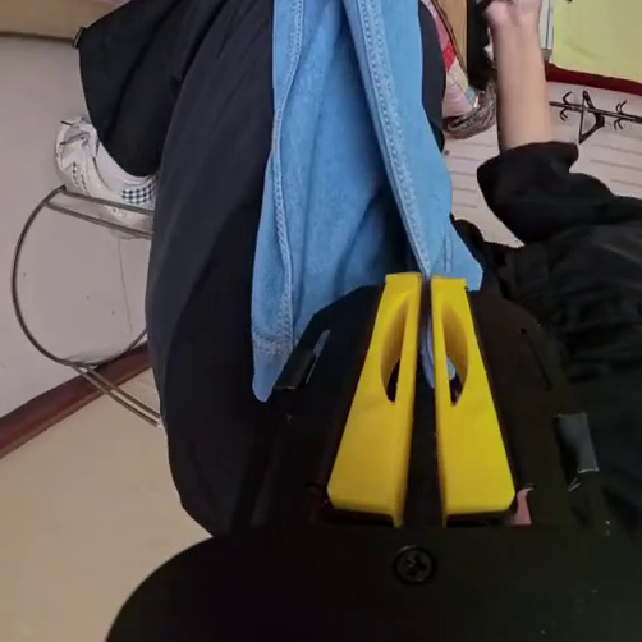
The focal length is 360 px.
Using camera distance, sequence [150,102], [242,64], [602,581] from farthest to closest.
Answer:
1. [150,102]
2. [242,64]
3. [602,581]

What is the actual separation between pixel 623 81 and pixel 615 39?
11.41 inches

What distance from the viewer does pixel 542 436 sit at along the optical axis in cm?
6.4

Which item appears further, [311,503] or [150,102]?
[150,102]

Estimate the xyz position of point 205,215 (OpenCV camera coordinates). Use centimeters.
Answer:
(-7.9, -6.7, 23.3)

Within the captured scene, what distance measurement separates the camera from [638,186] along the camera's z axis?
1.709 meters

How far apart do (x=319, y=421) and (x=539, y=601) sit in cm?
5.6

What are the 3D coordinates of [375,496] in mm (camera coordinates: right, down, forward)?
(9, 34, 65)

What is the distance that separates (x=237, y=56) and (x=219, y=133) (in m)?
0.058

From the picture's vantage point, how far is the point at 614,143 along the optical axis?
169.0cm

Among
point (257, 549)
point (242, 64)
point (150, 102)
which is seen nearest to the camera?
point (257, 549)

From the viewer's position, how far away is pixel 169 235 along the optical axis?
9.92 inches

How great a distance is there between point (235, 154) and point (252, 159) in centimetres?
1.4

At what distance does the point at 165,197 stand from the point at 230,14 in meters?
0.144

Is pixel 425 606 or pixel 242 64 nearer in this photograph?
pixel 425 606

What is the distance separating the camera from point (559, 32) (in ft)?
4.628

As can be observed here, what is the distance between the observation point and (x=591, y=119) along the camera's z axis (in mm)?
1672

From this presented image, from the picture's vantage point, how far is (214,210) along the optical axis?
9.06 inches

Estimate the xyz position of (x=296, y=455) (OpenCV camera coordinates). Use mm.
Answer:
(-6, 28, 75)

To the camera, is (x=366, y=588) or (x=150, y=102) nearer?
(x=366, y=588)

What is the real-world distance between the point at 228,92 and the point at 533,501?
0.271 metres

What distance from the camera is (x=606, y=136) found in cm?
169.8

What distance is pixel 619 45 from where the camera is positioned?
48.94 inches
